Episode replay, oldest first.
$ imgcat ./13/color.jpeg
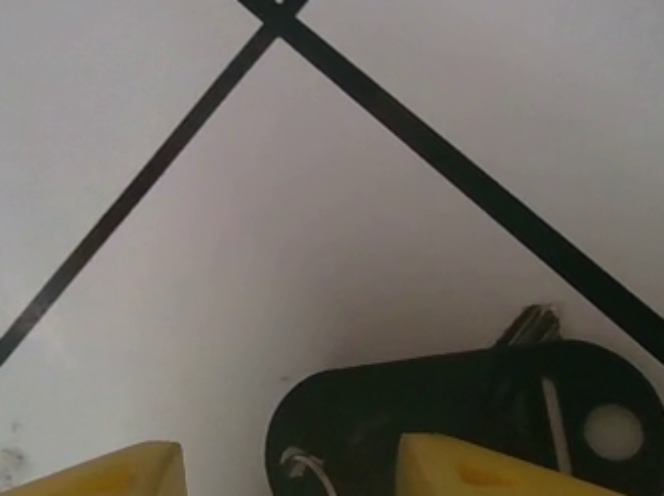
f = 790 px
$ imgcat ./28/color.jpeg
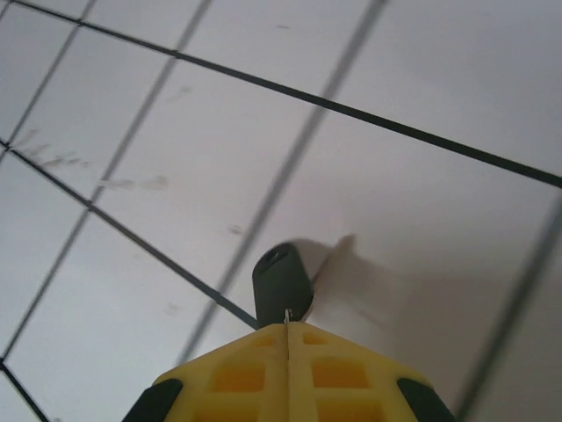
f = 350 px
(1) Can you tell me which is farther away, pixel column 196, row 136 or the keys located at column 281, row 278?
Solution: pixel column 196, row 136
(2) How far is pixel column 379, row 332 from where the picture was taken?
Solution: ~12.8 cm
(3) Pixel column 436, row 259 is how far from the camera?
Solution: ~12.7 cm
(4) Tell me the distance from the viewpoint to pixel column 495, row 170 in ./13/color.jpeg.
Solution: ~10.6 cm
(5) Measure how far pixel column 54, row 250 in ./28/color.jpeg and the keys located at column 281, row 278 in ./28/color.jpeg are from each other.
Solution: ~14.5 cm
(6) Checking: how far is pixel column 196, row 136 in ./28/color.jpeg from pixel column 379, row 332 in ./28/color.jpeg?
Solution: ~12.8 cm
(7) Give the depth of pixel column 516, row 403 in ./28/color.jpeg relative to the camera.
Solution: ~10.9 cm
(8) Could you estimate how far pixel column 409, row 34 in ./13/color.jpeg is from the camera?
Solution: ~11.4 cm
